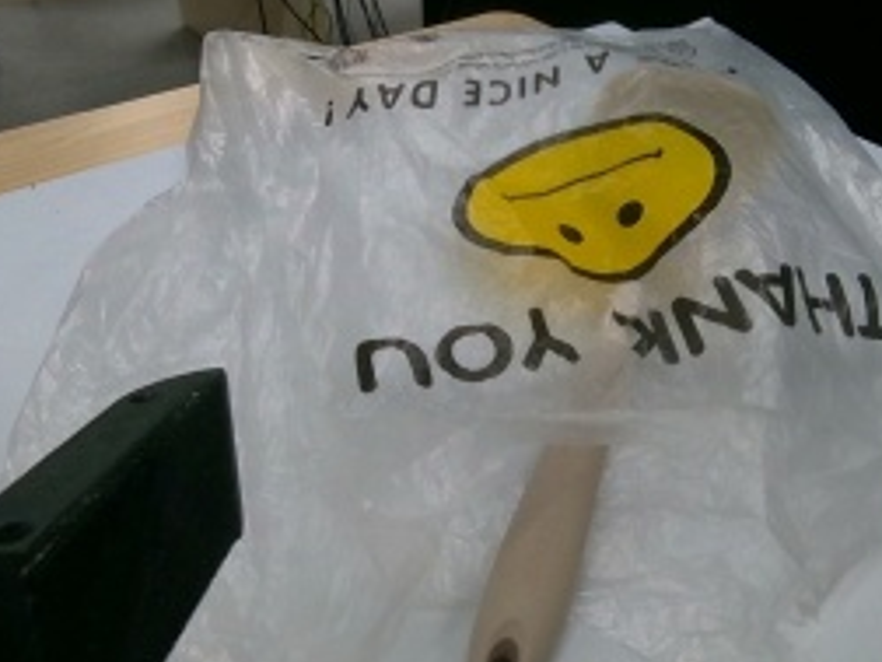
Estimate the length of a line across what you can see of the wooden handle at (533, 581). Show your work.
True span ~ 2.4 cm
Edge pixels: (491, 567), (570, 594)
Apparent span = sqrt((570 - 491)**2 + (594 - 567)**2) = 83 px
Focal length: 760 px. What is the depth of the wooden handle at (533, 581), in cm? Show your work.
Distance from the camera = focal length * true span / apparent span = 760 * 2.4 / 83 = 22.0 cm
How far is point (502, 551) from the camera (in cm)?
22.1
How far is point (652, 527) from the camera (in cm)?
23.5
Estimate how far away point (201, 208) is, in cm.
32.8
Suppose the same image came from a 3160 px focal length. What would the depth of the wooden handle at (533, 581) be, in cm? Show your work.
Distance from the camera = focal length * true span / apparent span = 3160 * 2.4 / 83 = 91.4 cm
